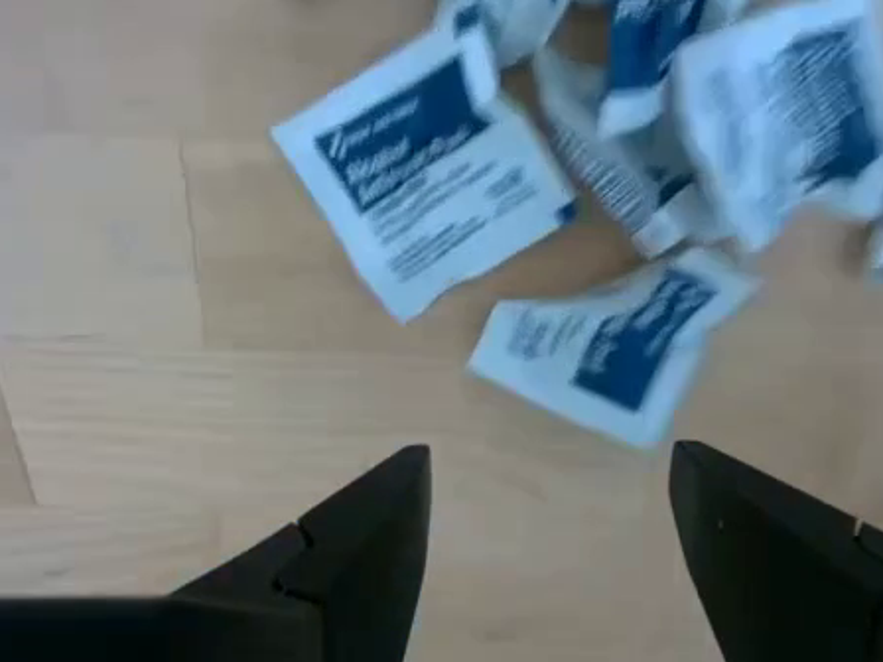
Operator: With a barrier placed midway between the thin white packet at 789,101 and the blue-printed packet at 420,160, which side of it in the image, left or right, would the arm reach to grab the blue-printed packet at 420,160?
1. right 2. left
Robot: 2. left
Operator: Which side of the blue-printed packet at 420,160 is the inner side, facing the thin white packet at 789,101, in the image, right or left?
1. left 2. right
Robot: 2. right
